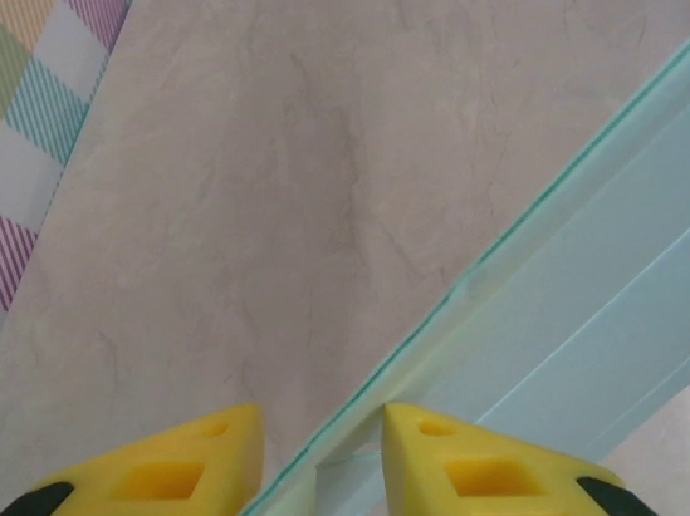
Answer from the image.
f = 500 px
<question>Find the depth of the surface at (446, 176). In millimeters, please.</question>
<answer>about 445 mm</answer>
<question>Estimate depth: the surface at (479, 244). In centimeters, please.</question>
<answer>about 41.6 cm</answer>
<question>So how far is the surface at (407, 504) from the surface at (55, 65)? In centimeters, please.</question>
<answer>about 62.5 cm</answer>
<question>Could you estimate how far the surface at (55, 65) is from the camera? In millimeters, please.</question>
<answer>about 534 mm</answer>
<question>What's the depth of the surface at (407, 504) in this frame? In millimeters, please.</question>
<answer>about 74 mm</answer>
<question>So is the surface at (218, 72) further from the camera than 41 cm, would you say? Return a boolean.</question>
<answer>true</answer>
